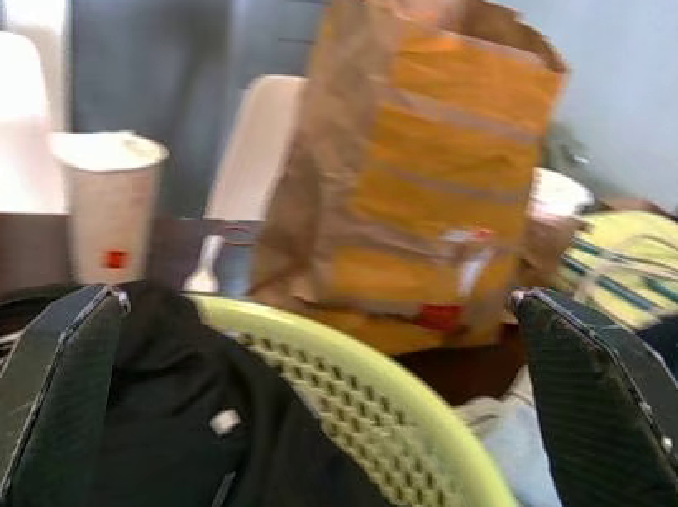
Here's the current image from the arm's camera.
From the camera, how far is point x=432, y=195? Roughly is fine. 45 cm
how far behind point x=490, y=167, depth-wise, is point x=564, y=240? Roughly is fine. 16 cm
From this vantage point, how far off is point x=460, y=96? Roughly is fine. 42 cm
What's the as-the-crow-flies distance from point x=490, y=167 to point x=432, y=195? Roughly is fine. 4 cm
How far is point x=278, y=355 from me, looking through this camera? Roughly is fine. 40 cm
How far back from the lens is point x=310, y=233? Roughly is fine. 50 cm
